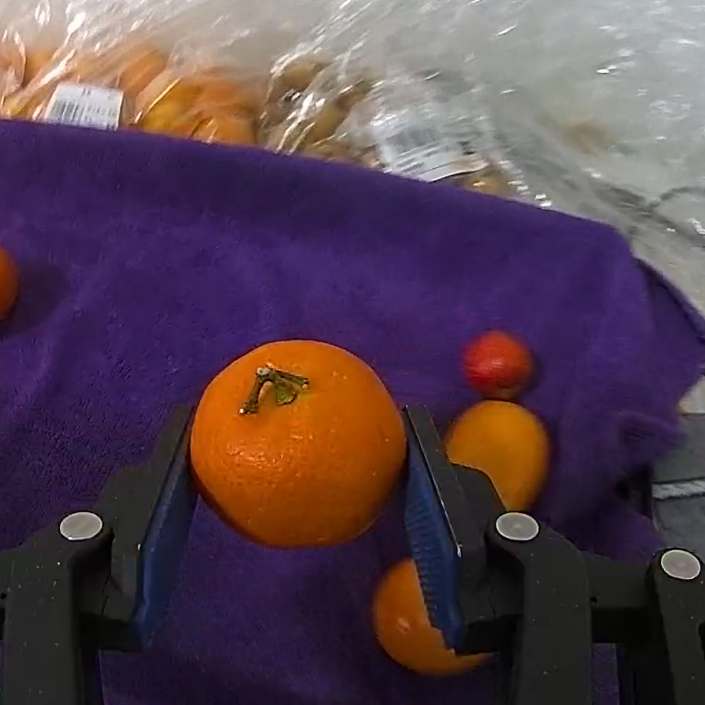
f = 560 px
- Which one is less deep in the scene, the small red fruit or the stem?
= stem
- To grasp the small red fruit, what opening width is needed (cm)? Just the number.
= 2.2
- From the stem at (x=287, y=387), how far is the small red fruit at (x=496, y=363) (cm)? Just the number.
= 10.4
